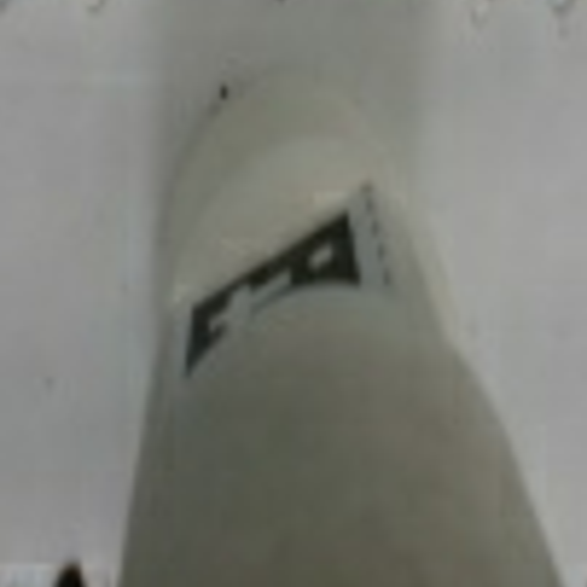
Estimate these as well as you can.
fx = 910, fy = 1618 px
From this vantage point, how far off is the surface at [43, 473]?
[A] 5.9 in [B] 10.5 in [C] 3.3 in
[A]
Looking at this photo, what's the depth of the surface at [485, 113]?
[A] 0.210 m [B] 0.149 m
[B]
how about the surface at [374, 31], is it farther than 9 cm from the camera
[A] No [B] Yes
[B]
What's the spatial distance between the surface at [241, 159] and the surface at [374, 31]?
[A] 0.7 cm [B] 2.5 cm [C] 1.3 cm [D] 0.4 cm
[B]
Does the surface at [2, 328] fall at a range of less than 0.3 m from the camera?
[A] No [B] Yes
[B]
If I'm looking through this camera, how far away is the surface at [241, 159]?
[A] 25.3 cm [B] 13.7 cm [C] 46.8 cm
[B]
